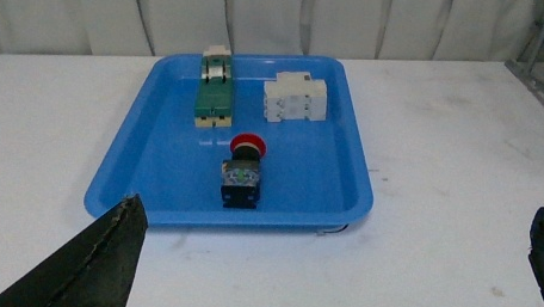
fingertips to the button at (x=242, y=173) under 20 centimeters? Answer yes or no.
no

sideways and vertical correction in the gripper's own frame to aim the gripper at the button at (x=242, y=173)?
left 5.1 centimeters, down 22.0 centimeters

